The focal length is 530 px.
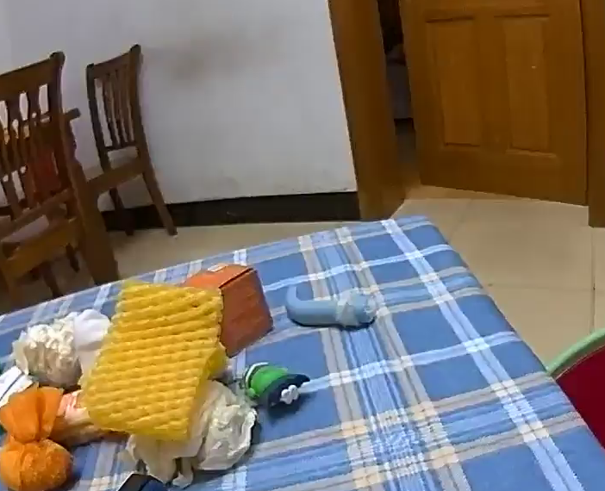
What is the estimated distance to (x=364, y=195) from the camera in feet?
6.942

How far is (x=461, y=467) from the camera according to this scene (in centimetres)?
22.3

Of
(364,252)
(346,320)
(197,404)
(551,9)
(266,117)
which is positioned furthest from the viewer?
(266,117)

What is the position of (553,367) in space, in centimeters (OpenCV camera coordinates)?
(16.9, 8.0, 32.4)

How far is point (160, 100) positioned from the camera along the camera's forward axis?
2363mm

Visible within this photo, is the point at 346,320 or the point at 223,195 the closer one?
the point at 346,320

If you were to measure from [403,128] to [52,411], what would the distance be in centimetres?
238.7

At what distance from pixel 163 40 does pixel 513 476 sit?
2382 mm

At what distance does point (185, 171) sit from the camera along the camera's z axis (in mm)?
2468

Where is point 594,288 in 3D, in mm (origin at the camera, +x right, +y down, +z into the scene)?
(815, 103, 1335)

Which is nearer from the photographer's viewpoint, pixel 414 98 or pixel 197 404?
pixel 197 404

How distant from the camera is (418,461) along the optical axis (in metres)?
0.235

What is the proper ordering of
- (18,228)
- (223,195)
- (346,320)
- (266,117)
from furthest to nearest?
(223,195) > (266,117) > (18,228) > (346,320)

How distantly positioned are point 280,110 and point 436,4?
779 millimetres

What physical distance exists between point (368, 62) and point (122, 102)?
1.176 m

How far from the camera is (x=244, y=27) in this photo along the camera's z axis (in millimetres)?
2040

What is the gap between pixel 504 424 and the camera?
0.241 meters

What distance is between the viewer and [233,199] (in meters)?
2.418

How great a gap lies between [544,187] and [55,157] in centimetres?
179.6

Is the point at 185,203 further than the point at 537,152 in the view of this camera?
Yes

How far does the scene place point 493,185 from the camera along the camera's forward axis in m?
2.136

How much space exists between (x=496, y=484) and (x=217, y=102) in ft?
7.240

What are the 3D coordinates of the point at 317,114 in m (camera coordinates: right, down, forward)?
(0.047, -0.515, 2.062)
